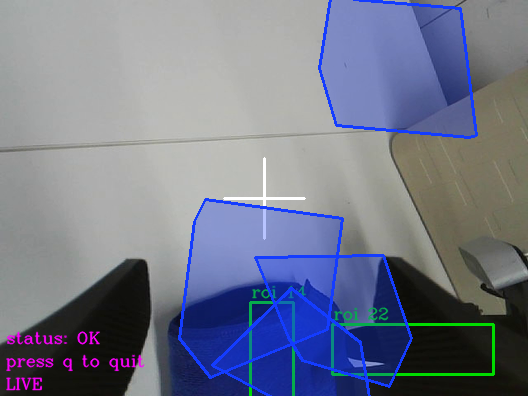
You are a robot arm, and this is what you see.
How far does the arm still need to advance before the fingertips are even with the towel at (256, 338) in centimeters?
about 11.1 cm
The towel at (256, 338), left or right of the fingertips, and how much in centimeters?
left: 0.2 cm
